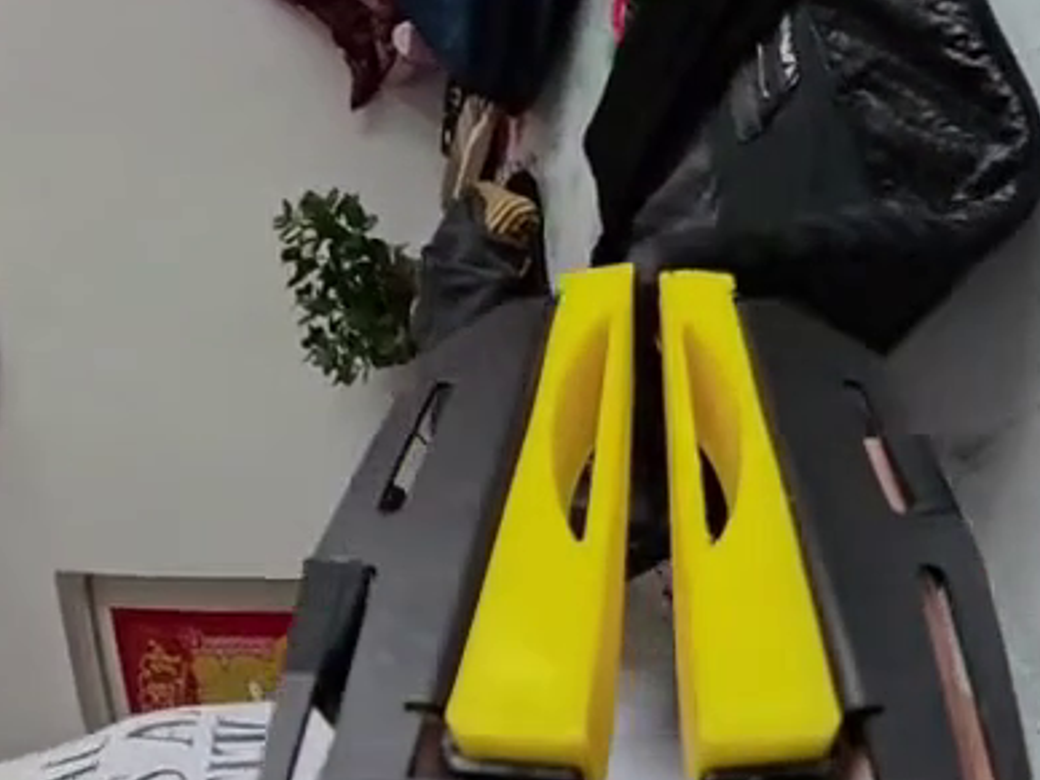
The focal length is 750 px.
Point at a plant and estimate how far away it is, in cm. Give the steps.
Position in the image: (355, 293)
Opposite edges: (333, 191), (373, 369)
Apparent size = sqrt((373 - 333)^2 + (369 - 191)^2) = 182 px
Real size ≈ 35.4 cm
Depth = focal length * real size / apparent size = 750 * 35.4 / 182 = 145.9 cm
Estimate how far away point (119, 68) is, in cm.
164.7
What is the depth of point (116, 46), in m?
1.64
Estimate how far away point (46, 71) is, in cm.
158.0
